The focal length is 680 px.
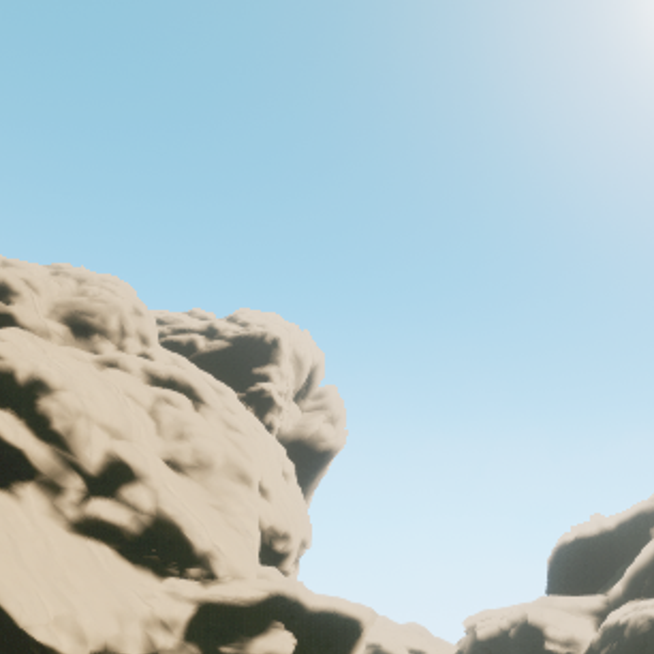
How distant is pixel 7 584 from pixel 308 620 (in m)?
11.1

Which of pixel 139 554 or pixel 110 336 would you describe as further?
pixel 110 336

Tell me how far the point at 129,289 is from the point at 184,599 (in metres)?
30.2

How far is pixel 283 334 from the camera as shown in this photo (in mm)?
67837

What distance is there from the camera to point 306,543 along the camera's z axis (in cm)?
4302

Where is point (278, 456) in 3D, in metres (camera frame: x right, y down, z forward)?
(-2.81, 8.69, 45.44)

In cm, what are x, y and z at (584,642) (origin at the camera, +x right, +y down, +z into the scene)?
(2546, 3150, 6146)

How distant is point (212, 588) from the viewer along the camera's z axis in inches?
1121

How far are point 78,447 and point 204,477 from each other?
5993mm

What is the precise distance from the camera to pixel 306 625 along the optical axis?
92.9 feet

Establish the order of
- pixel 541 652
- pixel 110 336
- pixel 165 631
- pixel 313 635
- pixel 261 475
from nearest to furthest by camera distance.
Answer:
pixel 165 631 → pixel 313 635 → pixel 261 475 → pixel 110 336 → pixel 541 652

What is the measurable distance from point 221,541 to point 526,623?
48.4 m

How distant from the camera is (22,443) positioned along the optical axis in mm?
32004

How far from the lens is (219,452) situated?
1489 inches

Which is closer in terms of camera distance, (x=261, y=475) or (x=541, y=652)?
(x=261, y=475)

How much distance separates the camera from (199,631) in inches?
1083

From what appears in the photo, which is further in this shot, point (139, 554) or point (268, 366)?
point (268, 366)

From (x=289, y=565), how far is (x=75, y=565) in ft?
47.9

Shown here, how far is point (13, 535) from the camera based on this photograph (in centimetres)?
2748

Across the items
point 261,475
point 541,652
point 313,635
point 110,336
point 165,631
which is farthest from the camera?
point 541,652

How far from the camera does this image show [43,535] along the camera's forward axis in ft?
93.9

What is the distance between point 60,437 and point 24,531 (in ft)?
19.4

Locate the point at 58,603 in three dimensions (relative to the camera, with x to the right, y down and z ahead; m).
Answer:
(-9.01, 9.77, 25.06)
